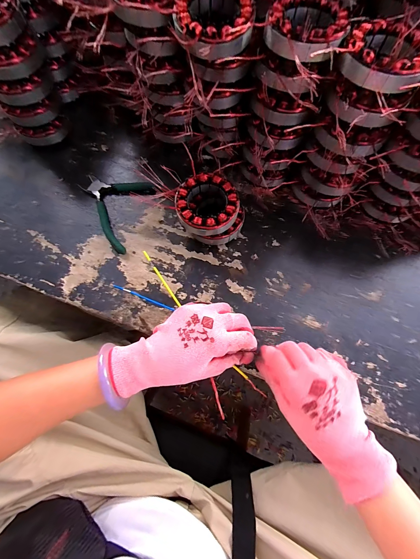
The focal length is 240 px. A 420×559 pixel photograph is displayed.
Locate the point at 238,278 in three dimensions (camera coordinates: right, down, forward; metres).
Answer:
(0.043, -0.002, 0.359)

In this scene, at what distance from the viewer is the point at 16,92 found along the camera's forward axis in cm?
35.0

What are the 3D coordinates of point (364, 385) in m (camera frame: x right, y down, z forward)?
(0.200, 0.138, 0.314)

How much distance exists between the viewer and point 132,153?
0.433m

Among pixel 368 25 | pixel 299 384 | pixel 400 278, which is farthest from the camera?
pixel 400 278

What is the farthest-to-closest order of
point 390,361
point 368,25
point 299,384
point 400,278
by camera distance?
1. point 400,278
2. point 390,361
3. point 368,25
4. point 299,384

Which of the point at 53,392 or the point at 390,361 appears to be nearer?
the point at 53,392

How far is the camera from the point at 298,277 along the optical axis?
0.363 metres

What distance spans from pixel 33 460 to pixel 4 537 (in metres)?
0.103

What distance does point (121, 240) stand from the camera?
37.4cm

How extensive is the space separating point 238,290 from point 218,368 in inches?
4.88

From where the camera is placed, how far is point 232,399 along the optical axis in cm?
80.1

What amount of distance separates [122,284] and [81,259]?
0.255 ft

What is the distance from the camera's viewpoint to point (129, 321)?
1.095 feet

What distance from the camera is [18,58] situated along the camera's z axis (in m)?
0.316

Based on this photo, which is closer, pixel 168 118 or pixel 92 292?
pixel 92 292

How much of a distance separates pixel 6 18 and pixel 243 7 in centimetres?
28.6

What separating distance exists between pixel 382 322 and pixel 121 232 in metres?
0.408

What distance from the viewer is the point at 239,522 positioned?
333 mm

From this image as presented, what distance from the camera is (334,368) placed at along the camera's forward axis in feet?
0.770

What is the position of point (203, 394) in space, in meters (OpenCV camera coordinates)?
(-0.022, 0.391, 0.820)

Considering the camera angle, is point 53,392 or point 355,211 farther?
point 355,211

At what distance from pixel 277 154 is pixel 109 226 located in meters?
0.278
